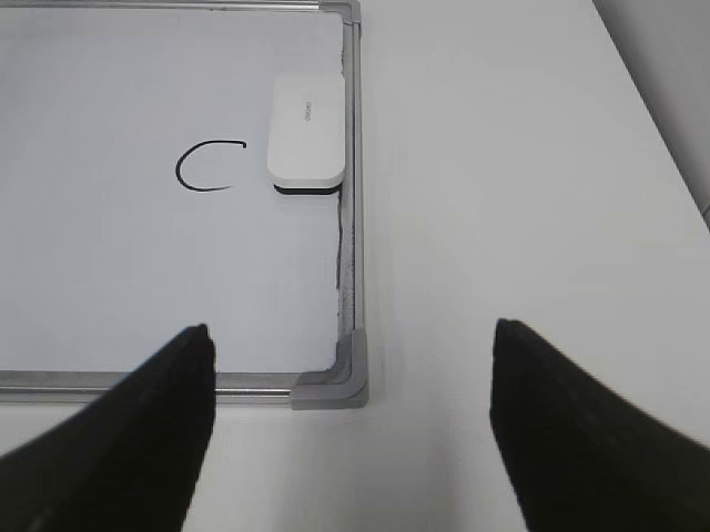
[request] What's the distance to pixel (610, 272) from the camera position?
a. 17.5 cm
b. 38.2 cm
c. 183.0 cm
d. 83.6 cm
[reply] b
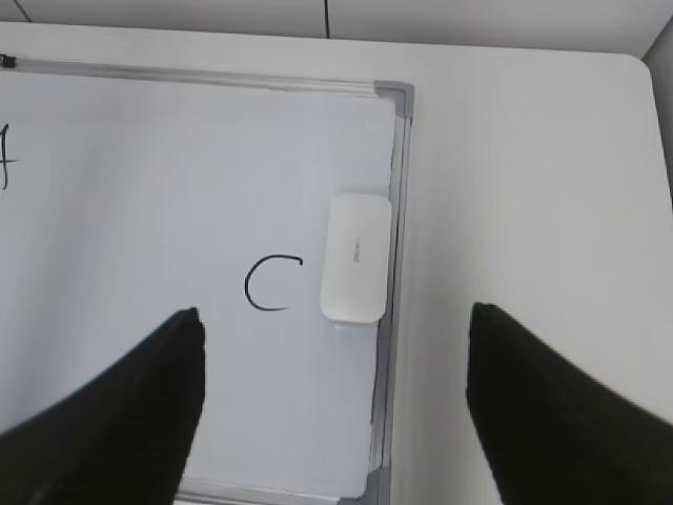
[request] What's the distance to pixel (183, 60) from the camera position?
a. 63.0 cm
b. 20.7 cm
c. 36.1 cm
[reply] a
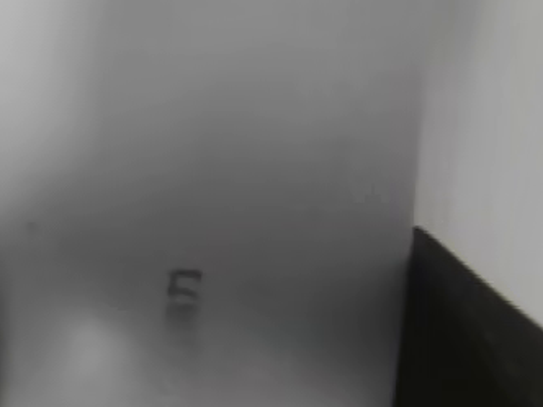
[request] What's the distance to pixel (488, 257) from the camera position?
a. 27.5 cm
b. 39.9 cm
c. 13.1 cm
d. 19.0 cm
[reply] a
